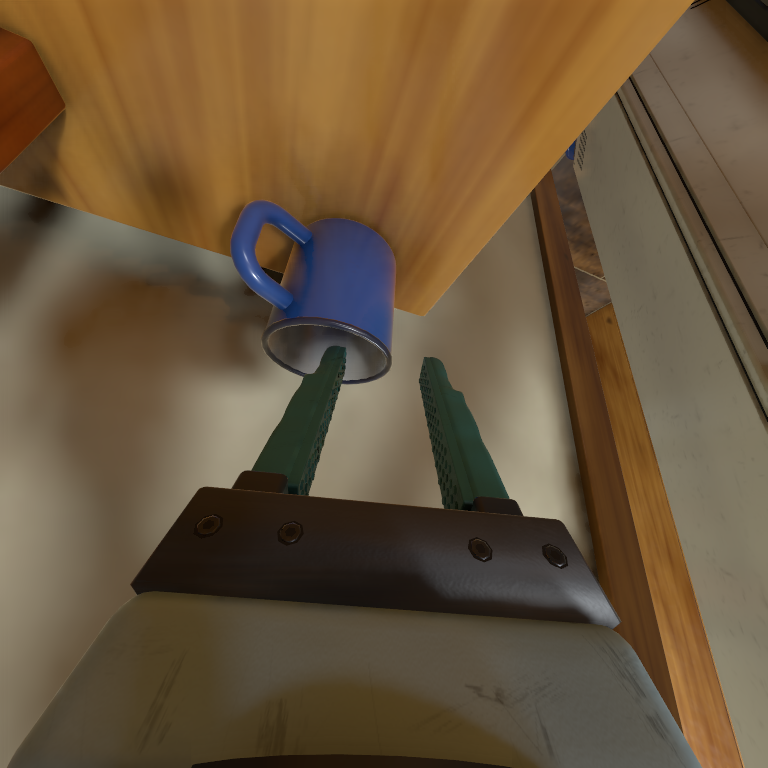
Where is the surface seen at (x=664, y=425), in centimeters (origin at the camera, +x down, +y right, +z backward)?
(5.7, 38.9, -39.0)

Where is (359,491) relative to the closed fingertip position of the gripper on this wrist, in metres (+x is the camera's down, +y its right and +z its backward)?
(0.104, -0.021, -0.075)

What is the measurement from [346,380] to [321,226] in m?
0.103

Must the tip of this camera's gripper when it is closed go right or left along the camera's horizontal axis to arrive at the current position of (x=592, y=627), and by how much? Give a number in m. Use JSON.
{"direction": "right", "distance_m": 0.034}

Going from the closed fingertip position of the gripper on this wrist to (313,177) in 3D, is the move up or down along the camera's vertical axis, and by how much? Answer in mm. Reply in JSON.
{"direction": "up", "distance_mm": 105}

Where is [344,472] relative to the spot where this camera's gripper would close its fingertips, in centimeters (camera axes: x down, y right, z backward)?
(8.8, -3.4, -7.6)

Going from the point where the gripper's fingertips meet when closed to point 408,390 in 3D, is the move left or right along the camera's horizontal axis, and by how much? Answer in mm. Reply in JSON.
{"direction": "right", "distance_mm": 26}

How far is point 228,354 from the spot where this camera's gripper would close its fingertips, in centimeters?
15.5

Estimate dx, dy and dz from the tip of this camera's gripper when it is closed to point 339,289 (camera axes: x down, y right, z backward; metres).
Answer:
(-0.040, -0.024, 0.015)

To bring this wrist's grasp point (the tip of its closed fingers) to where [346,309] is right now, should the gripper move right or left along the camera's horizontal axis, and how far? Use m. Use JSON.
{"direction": "left", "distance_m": 0.020}

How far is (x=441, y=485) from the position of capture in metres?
0.098

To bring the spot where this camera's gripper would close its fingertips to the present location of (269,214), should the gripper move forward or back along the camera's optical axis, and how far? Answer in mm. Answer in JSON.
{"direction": "back", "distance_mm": 21}

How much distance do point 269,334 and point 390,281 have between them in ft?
0.274

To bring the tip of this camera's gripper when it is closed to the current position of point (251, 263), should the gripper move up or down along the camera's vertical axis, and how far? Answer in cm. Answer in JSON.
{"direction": "up", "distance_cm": 4.5}

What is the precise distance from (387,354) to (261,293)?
74mm

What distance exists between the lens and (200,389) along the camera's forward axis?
22.7 cm

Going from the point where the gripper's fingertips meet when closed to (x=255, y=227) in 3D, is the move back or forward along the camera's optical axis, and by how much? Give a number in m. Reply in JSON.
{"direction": "back", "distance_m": 0.030}

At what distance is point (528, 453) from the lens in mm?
321

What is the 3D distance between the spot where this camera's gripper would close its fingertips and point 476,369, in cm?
20.3

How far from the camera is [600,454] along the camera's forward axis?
344 mm
